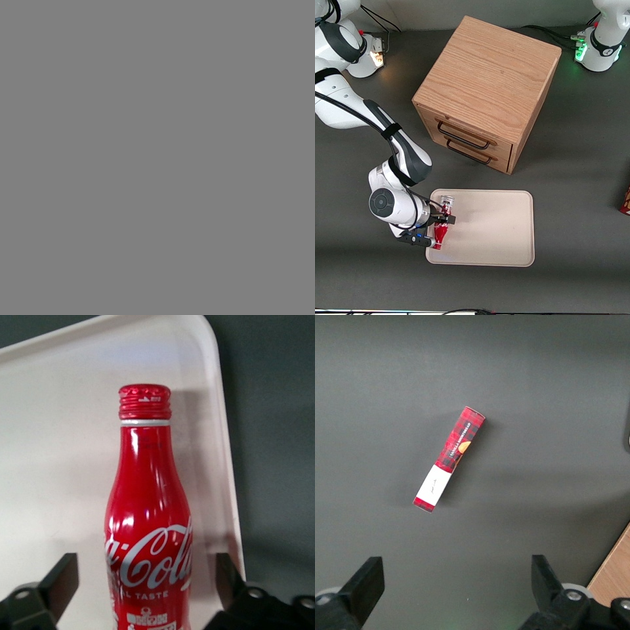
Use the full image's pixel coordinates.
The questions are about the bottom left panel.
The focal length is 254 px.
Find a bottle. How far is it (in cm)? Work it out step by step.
Position in the image: (147, 539)
Edge pixels: (107, 507), (188, 507)
Apparent size = 188 − 107 = 81 px
Physical size ≈ 4.7 cm
Depth = focal length × physical size ÷ apparent size = 254 × 4.7 ÷ 81 = 14.7 cm
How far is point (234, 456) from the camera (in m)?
0.169
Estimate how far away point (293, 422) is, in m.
0.156
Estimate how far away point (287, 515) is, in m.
0.166
